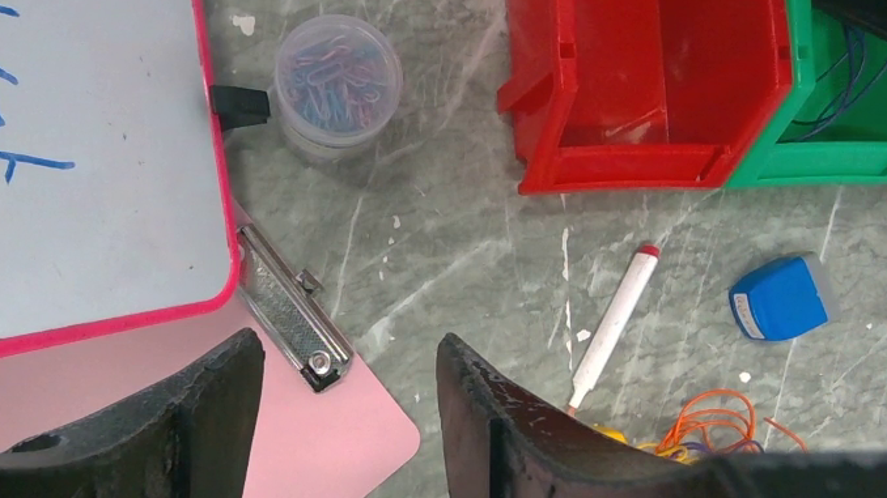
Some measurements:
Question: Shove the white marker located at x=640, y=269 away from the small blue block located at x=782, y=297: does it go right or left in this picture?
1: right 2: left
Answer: 2

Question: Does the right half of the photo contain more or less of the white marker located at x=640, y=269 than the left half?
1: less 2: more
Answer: 2

